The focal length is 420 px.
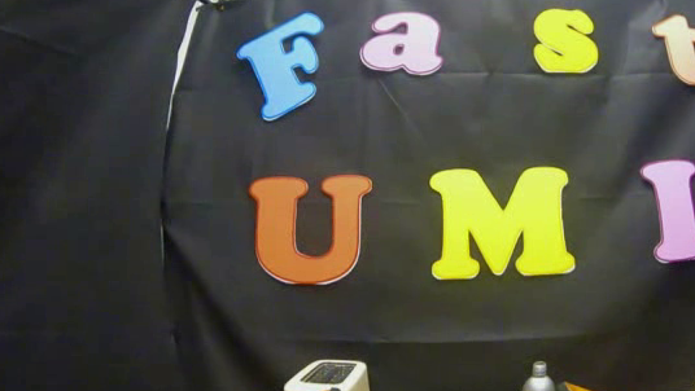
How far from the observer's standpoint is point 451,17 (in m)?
1.132

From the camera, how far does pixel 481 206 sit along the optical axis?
0.960 metres

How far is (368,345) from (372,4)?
3.682 feet

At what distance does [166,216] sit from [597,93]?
4.203 feet

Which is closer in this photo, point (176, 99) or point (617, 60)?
point (617, 60)

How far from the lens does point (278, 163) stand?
110.0 cm

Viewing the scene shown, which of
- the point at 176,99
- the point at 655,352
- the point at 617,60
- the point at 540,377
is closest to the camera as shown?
the point at 540,377

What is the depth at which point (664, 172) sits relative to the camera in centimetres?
84.5

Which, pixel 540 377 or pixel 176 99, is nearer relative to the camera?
pixel 540 377

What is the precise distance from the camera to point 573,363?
79.4cm

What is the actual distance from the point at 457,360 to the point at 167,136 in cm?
108.7

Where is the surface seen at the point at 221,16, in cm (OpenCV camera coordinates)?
(-50.0, -72.3, 133.5)

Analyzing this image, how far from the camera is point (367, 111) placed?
1.089 meters

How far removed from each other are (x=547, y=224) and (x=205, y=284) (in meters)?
0.896

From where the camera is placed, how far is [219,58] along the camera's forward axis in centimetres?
125.3

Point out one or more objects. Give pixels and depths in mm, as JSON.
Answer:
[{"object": "white toaster", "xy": [336, 377], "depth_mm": 701}, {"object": "small bottle", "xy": [537, 390], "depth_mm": 584}]

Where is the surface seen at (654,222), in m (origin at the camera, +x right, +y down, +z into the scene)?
(0.752, 0.070, 0.821)

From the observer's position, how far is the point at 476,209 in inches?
37.86
